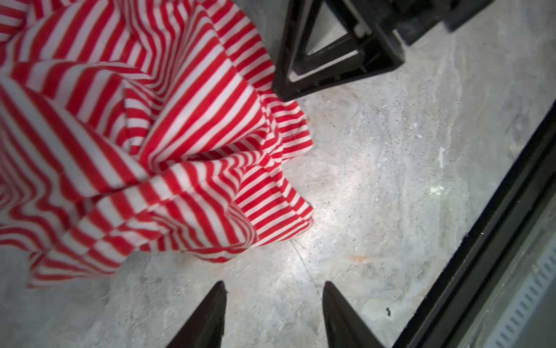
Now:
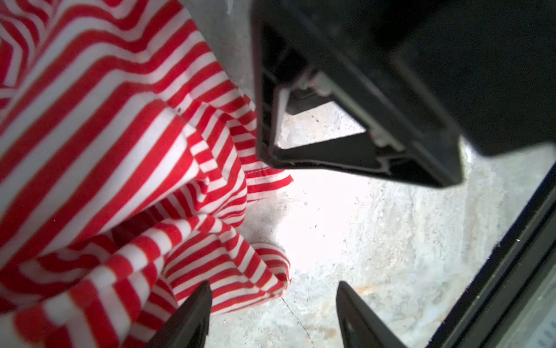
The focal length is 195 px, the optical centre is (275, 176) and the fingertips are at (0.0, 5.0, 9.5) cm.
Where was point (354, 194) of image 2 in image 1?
[357, 181]
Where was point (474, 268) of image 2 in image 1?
[449, 253]
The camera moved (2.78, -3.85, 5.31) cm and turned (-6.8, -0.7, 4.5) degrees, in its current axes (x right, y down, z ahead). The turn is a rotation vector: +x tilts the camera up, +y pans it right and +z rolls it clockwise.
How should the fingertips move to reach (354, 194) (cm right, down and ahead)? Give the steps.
Match in image 1: (357, 181)
Lens distortion: small
With the camera's turn undone = (357, 181) rotated by (6.8, 0.7, -4.5) degrees = (360, 151)
Disparity in y = 151 − 194 = -43 px
Pixels from centre = 151 − 176 = -25 px
Depth = (focal length × move down − pixels from centre × move ahead) / disparity = (195 × (-3.85) − (-25) × 5.31) / (-43) = (-750.75 − (-132.75)) / (-43) = -618 / (-43) = 14.4 cm
Right of the camera = (x − centre x) × depth / focal length = (354 − 275) × 14.4 / 195 = 5.8 cm
Down from the camera = (y − centre y) × depth / focal length = (194 − 176) × 14.4 / 195 = 1.3 cm
From the fingertips = (right, down, depth) − fingertips = (5.8, 1.3, 14.4) − (0.0, 5.0, 9.5) = (5.8, -3.7, 4.9) cm
If I closed now, would that point be between the fingertips? no
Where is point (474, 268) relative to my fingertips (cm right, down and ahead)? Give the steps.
Match in image 1: (449, 253)
Lens distortion: small
With the camera's turn undone = (449, 253) rotated by (6.8, 0.7, -4.5) degrees = (452, 215)
Disparity in y = 215 − 268 = -53 px
Pixels from centre = 215 − 176 = 39 px
Depth = (focal length × move down − pixels from centre × move ahead) / disparity = (195 × (-3.85) − 39 × 5.31) / (-53) = (-750.75 − 207.09) / (-53) = -957.84 / (-53) = 18.1 cm
Right of the camera ≈ 18.6 cm
Down from the camera ≈ 8.0 cm
From the fingertips = (right, down, depth) − fingertips = (18.6, 8.0, 18.1) − (0.0, 5.0, 9.5) = (18.6, 3.0, 8.6) cm
If I closed now, would that point be between the fingertips? no
